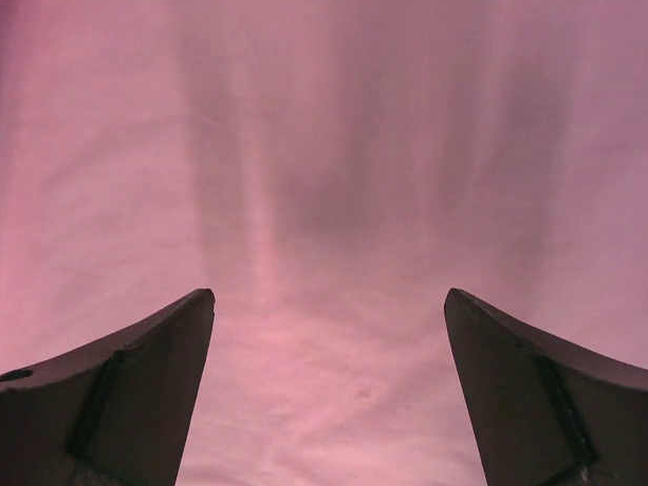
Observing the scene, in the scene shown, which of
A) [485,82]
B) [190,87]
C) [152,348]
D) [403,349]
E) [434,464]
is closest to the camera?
[152,348]

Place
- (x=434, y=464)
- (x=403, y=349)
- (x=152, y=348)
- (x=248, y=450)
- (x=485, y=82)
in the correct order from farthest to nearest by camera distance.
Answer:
(x=248, y=450), (x=434, y=464), (x=403, y=349), (x=485, y=82), (x=152, y=348)

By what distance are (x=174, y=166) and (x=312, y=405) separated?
0.448 ft

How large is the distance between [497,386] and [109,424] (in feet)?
0.292

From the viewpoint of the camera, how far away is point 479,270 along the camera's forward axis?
17.4 cm

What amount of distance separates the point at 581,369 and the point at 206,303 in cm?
11.2

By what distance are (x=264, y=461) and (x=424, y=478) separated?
0.090 m

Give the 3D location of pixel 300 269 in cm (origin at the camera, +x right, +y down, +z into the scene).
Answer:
(-1.1, 1.2, 19.0)

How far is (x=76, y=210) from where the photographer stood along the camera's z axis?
0.658 ft

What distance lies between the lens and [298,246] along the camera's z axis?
186mm

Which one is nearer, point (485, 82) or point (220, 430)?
point (485, 82)

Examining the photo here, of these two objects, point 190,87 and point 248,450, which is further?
point 248,450

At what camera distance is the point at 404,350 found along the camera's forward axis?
0.637ft

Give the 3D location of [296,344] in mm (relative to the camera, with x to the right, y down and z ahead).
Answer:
(-14, 50, 204)

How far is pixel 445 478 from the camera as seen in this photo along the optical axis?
21.7 cm

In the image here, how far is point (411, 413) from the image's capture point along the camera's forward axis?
0.206 meters

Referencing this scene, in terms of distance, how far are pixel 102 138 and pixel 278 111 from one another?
83 millimetres

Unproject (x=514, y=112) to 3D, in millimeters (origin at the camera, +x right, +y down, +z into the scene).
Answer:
(70, -48, 151)

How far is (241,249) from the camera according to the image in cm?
19.2

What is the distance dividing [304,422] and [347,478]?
0.044 metres

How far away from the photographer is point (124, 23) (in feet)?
0.543

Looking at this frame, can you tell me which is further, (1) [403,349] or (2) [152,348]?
(1) [403,349]

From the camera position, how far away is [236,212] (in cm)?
18.6
